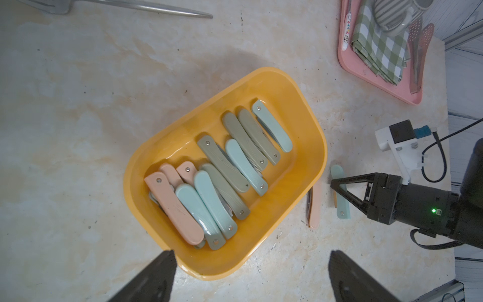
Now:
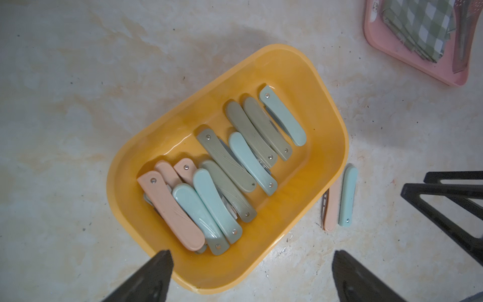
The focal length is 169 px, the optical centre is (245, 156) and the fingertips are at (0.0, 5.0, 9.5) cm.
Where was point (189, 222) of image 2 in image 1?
[190, 218]
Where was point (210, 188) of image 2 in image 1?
[209, 188]
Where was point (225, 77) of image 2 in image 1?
[224, 93]
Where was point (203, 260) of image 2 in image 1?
[202, 254]
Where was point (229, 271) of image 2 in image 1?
[226, 262]
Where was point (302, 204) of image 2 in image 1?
[288, 202]
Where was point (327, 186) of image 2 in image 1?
[309, 187]
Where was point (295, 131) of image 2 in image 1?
[283, 139]
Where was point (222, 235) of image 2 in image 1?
[219, 231]
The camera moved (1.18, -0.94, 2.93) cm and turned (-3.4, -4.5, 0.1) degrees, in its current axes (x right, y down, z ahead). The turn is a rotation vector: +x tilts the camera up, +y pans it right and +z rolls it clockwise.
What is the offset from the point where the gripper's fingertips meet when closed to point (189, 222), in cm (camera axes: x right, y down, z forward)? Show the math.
Match in image 1: (190, 218)
Lens distortion: small
With the camera's turn undone = (190, 218) rotated by (3.4, 4.5, -0.1) degrees = (205, 206)
Shift in x = 205 - 189 = 16 px
Pixels from centre = 205 - 245 = -40 px
Depth = (focal length * move right - pixels from centre * move ahead) / shift = (169 * 1.18 - (-40) * 2.93) / 16 = (199.42 - (-117.2)) / 16 = 316.62 / 16 = 19.8 cm
Right of the camera ≈ -6.5 cm
Down from the camera ≈ 7.1 cm
Offset = (right, down, depth) - fingertips = (-6.5, 7.1, 19.8) - (0.0, 5.0, 9.5) = (-6.5, 2.1, 10.3) cm
Between the fingers? no
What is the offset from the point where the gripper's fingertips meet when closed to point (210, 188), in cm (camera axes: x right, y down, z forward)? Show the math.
Match in image 1: (209, 188)
Lens distortion: small
With the camera's turn undone = (209, 188) rotated by (3.4, 4.5, -0.1) degrees = (223, 177)
Shift in x = 223 - 210 = 13 px
Pixels from centre = 223 - 245 = -22 px
Depth = (focal length * move right - pixels from centre * move ahead) / shift = (169 * 1.18 - (-22) * 2.93) / 13 = (199.42 - (-64.46)) / 13 = 263.88 / 13 = 20.3 cm
Right of the camera ≈ -4.2 cm
Down from the camera ≈ 3.5 cm
Offset = (right, down, depth) - fingertips = (-4.2, 3.5, 20.3) - (0.0, 5.0, 9.5) = (-4.2, -1.5, 10.8) cm
Between the fingers? no
